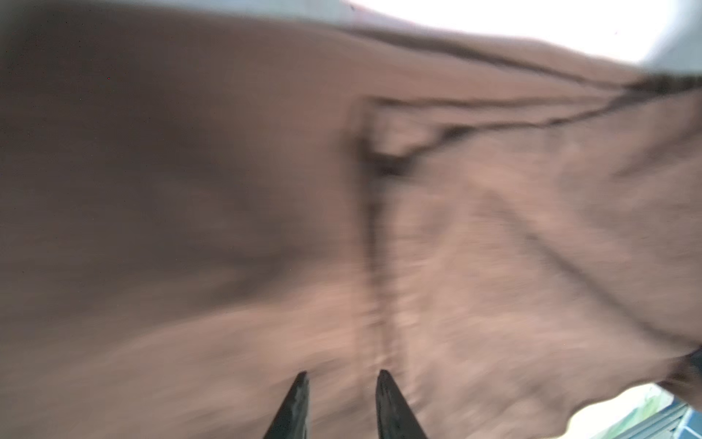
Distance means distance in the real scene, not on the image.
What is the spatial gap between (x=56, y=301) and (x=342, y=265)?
11.2cm

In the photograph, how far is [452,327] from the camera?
153 millimetres

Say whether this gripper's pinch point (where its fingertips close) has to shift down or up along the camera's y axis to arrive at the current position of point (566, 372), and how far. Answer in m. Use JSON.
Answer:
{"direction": "down", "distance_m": 0.067}

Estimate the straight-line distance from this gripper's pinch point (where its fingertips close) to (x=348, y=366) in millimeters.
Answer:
55

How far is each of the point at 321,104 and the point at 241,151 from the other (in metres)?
0.04

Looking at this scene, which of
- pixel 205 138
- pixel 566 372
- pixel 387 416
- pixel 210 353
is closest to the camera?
pixel 387 416

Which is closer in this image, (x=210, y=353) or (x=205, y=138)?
(x=205, y=138)

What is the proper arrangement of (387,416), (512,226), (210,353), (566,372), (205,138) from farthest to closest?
(566,372) → (512,226) → (210,353) → (205,138) → (387,416)

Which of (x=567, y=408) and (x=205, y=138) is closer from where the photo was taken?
(x=205, y=138)

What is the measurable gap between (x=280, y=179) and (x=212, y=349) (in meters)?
0.08

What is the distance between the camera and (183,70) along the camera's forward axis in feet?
0.28

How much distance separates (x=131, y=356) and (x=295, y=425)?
8.9 centimetres

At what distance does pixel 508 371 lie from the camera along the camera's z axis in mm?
192

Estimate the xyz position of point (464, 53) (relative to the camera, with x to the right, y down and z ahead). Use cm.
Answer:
(5.6, -7.8, 11.1)

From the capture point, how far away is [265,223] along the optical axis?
109 millimetres

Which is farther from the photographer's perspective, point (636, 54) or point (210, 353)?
point (636, 54)

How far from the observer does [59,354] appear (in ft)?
0.32

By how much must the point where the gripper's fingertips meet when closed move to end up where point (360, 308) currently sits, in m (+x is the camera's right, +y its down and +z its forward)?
(0.010, -0.015, 0.038)

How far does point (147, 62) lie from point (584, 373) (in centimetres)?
38.8

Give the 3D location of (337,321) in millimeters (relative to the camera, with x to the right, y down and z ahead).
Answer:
(-3, 42, 133)

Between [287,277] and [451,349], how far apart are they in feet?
0.39

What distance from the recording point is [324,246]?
4.66 inches

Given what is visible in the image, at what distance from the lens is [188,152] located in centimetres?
9.2

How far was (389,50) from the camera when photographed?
0.332 feet

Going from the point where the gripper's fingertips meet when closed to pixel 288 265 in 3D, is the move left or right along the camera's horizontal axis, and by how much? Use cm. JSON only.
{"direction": "left", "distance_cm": 2.5}

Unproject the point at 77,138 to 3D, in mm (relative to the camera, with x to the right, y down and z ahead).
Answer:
(-89, -31, 82)

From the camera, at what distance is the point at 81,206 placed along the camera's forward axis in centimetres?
8.7
